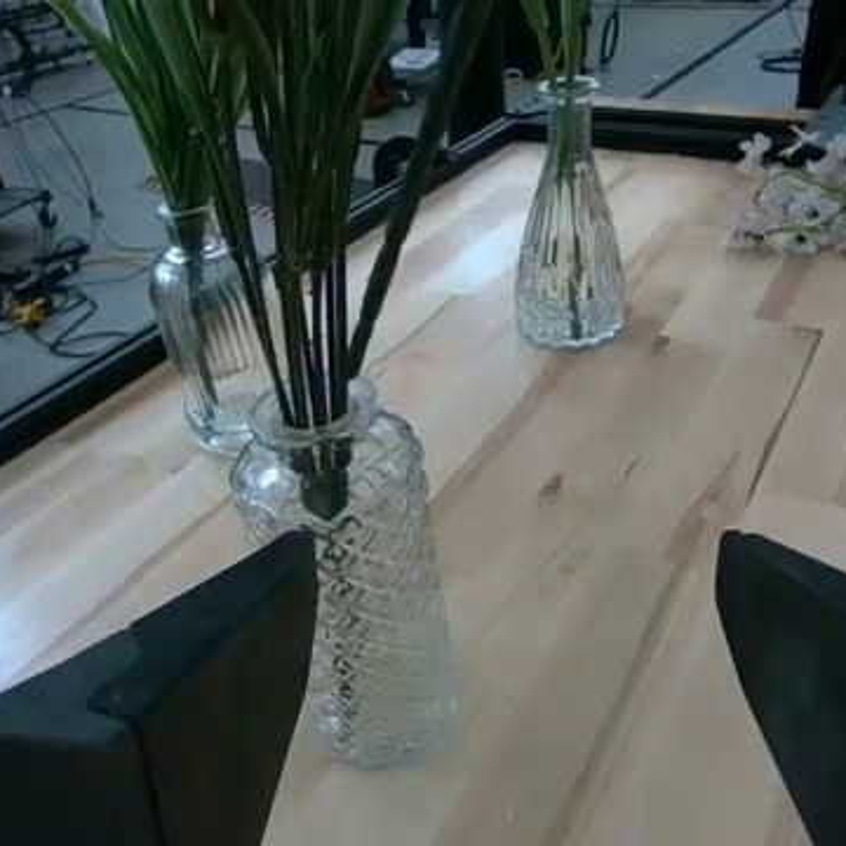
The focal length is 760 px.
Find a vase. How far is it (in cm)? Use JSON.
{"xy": [572, 283], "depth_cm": 44.8}
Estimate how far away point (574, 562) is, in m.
0.327
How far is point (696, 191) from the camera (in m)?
0.645
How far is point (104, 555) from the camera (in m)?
0.355
